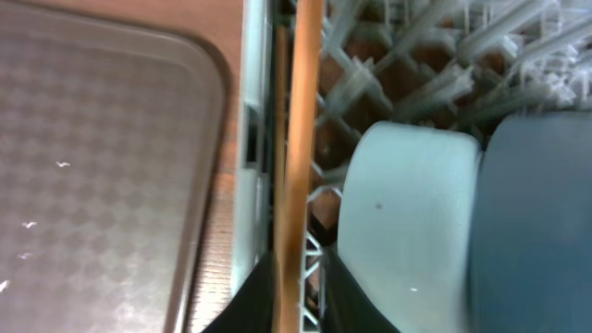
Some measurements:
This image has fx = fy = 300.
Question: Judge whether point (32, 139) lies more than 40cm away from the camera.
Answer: nope

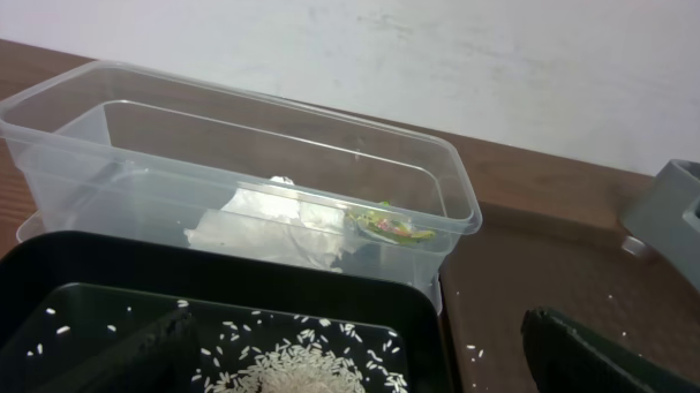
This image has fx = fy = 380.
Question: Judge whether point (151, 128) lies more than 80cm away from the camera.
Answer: nope

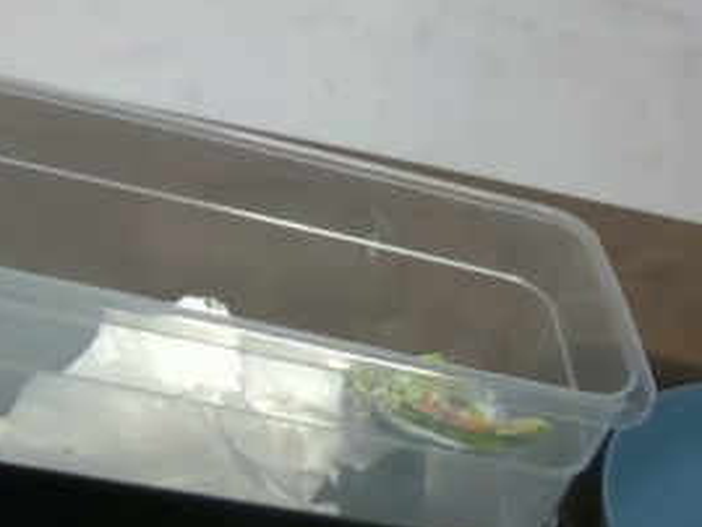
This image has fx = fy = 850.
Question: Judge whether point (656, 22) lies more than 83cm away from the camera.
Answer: nope

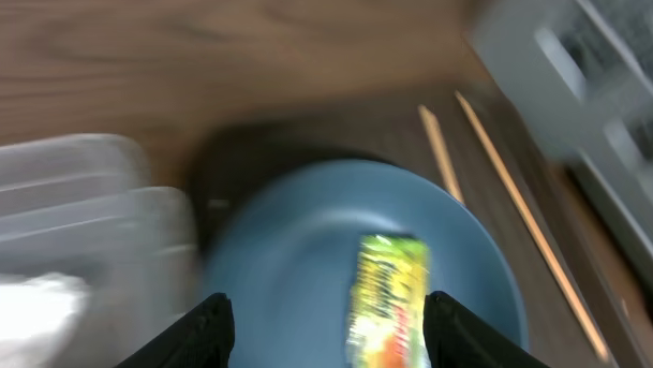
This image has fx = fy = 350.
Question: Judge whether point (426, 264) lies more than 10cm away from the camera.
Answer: yep

